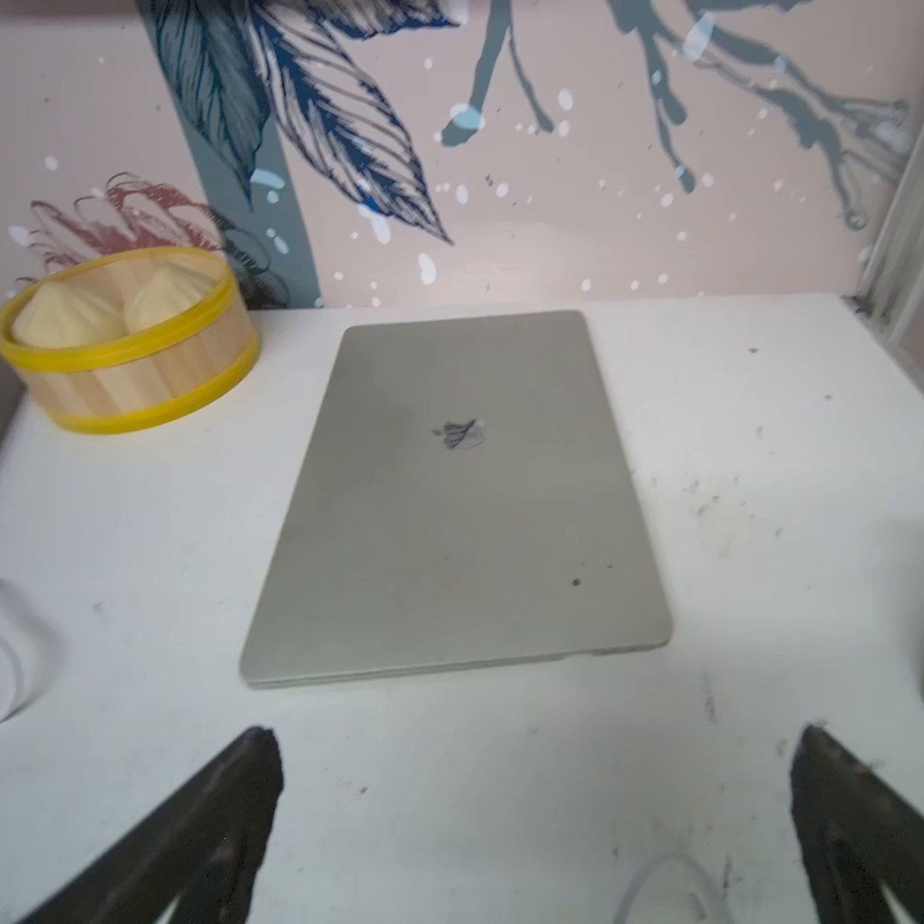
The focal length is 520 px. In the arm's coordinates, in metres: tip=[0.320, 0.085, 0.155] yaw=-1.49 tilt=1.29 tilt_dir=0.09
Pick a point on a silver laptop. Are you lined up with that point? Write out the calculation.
Silver laptop: pixel (461, 550)
Where the gripper would land if lowered vertically: (536, 912)
Error right in the picture ≈ -0.041 m
Error up in the picture ≈ 0.150 m
Picture right, in the arm's axes = (cos(yaw), sin(yaw)) = (cos(-1.49), sin(-1.49)) = (0.081, -0.997)
Picture up, in the arm's axes = (-sin(yaw), cos(yaw)) = (0.997, 0.081)
Move = error right × picture right + error up × picture up = -0.041 × (0.081, -0.997) + 0.150 × (0.997, 0.081) = (0.146, 0.053) m
New position = tip + move = (0.320, 0.085) + (0.146, 0.053) = (0.466, 0.138) m
Length of the move = √(0.146² + 0.053²) = 0.155 m
Lined up (within 0.02 m)? 0.155 ≥ 0.02, so no
